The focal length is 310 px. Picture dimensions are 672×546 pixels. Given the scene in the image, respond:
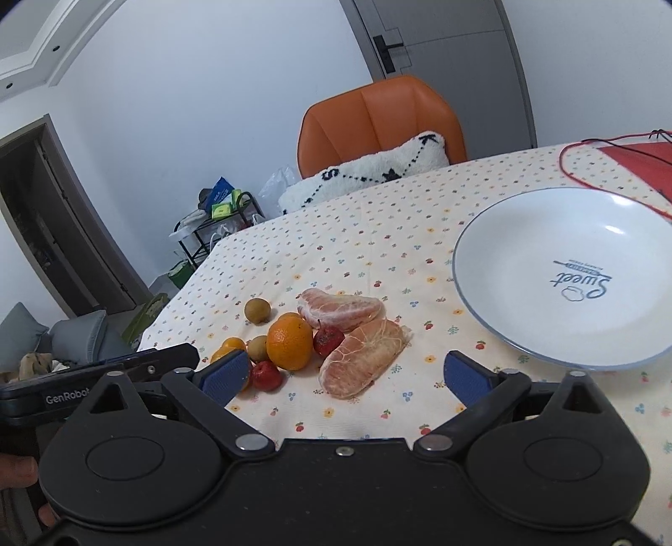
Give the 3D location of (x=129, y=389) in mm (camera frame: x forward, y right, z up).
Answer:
(67, -59, -31)

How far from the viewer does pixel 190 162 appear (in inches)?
75.92

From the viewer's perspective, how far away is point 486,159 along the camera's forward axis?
458 millimetres

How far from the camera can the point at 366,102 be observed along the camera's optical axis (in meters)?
0.849

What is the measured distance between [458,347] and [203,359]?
0.252 metres

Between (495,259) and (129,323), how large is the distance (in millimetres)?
2933

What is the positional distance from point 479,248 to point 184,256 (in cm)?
239.1

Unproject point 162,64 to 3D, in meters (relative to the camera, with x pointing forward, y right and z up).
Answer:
(1.475, -1.231, 1.434)

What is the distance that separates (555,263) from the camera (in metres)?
0.223

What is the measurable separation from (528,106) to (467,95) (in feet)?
1.291

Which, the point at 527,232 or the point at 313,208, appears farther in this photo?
the point at 313,208

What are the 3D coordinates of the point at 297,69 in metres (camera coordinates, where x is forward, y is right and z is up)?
(1.520, -0.278, 1.207)

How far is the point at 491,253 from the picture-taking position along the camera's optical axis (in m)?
0.244

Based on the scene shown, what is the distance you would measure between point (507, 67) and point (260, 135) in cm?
157.4

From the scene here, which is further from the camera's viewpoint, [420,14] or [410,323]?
[420,14]

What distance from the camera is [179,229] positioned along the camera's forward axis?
6.620ft

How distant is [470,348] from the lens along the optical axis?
0.667ft

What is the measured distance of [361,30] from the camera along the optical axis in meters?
1.329

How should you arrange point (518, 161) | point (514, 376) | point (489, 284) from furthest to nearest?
point (518, 161) > point (489, 284) > point (514, 376)

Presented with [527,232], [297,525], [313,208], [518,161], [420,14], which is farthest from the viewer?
[420,14]

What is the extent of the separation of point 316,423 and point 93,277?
3.244 metres

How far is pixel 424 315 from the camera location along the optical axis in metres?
0.246

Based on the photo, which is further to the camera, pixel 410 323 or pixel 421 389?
pixel 410 323
